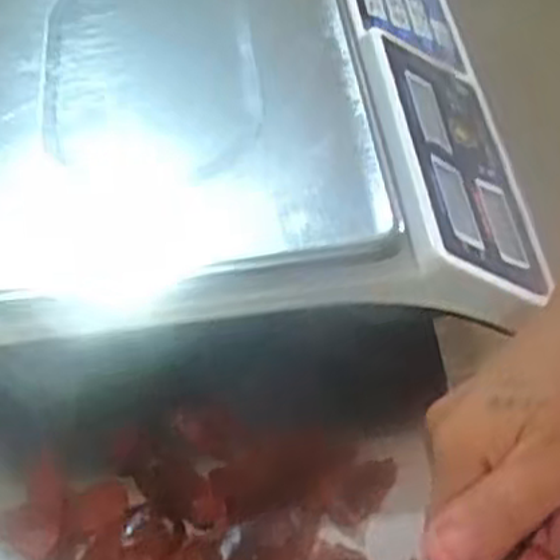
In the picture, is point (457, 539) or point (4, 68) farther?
point (4, 68)

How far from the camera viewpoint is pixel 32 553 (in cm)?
43.9

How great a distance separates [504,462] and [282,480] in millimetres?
180

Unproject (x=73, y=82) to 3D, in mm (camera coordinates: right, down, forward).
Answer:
(-113, -108, 527)

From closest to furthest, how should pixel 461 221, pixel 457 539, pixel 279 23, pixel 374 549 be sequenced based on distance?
1. pixel 457 539
2. pixel 374 549
3. pixel 461 221
4. pixel 279 23

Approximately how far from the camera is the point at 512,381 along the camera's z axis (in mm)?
304

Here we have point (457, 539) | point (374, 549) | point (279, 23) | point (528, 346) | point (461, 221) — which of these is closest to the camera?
point (457, 539)

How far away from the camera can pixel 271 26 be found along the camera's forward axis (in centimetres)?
53.8

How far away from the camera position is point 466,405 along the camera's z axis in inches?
12.26

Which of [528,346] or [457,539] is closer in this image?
[457,539]

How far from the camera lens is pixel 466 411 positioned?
1.017 ft

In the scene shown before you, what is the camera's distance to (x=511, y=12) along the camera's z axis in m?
1.53

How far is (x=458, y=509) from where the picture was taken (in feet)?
0.92

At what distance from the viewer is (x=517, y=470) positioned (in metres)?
0.28

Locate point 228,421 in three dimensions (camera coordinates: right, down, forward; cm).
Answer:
(-2.7, 7.6, 49.9)

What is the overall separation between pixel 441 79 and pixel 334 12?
83 millimetres

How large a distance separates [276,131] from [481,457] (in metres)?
0.24

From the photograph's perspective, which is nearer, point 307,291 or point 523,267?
point 307,291

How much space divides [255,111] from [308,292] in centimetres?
11.7

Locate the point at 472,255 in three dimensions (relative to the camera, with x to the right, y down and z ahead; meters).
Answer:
(0.096, -0.012, 0.465)

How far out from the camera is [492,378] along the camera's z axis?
31.0cm

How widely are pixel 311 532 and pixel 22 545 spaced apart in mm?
137
